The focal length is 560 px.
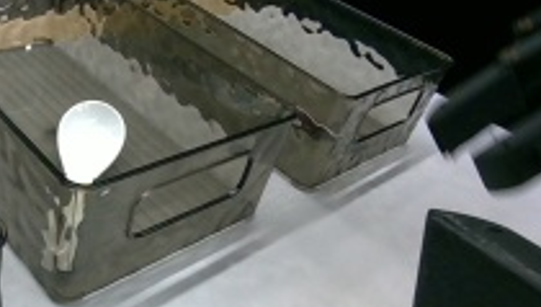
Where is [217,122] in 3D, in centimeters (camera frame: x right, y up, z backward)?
(-3.5, 2.0, -36.7)

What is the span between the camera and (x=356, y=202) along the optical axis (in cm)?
40.8

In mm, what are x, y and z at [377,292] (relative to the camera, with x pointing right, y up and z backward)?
(61, -82, -337)

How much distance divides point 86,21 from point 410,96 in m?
0.253

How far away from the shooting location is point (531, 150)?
0.764 ft

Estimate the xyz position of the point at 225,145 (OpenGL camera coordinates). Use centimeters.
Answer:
(-2.3, 0.4, -27.5)

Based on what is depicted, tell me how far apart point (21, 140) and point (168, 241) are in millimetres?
98

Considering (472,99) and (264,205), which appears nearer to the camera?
(472,99)

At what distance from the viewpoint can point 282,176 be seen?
406 mm

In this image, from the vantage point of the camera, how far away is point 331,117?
0.371m

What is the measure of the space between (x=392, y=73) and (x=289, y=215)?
190 millimetres

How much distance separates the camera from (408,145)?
50.2 cm

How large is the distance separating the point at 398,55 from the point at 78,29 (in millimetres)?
264

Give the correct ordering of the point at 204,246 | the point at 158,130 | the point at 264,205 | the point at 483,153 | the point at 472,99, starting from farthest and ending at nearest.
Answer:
the point at 158,130 > the point at 264,205 > the point at 204,246 > the point at 472,99 > the point at 483,153

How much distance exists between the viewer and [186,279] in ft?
0.970

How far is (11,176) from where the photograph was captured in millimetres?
247

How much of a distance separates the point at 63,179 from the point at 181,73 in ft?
0.566

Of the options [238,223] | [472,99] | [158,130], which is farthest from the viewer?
[158,130]

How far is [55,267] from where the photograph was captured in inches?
9.53

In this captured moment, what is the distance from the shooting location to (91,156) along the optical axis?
1.083 ft

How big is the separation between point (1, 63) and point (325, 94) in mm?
249

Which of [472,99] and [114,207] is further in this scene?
[472,99]

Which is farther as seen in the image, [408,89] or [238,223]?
[408,89]
